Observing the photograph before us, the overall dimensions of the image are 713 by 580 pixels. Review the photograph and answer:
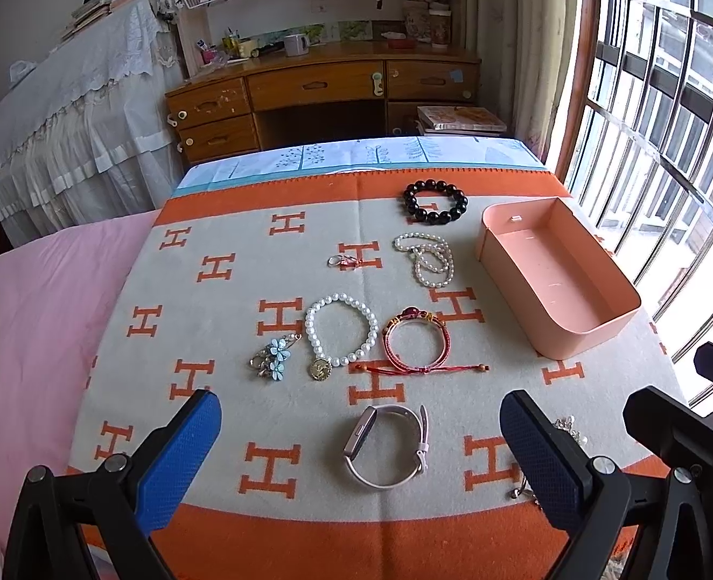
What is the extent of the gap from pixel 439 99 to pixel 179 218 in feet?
3.297

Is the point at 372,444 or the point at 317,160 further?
the point at 317,160

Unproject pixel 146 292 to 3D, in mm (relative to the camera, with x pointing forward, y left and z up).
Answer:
(363, 268, -1)

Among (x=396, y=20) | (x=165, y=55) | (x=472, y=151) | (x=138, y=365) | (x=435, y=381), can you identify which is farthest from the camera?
(x=396, y=20)

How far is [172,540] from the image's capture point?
0.592 ft

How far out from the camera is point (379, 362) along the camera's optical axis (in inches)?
11.13

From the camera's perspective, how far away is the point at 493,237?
31.0 cm

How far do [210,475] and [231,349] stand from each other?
0.124 metres

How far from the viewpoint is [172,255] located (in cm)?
40.4

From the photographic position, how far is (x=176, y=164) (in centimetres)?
124.6

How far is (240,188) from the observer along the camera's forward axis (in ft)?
1.620

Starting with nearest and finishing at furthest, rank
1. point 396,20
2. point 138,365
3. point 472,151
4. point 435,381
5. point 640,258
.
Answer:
point 435,381 < point 138,365 < point 472,151 < point 640,258 < point 396,20

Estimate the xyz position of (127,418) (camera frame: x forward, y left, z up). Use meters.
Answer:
(0.255, 0.229, -0.126)

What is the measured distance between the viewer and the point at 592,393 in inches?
9.36

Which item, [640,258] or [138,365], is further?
[640,258]

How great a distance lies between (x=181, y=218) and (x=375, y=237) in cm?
30.9

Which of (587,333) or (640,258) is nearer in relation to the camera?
(587,333)

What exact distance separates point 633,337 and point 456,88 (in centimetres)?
107.3

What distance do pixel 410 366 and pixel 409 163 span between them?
0.357m

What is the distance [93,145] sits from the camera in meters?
0.971

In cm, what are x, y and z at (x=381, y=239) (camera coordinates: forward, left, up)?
(38.7, -2.9, 6.0)

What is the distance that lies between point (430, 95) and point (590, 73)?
0.583m

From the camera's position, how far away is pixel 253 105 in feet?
3.473
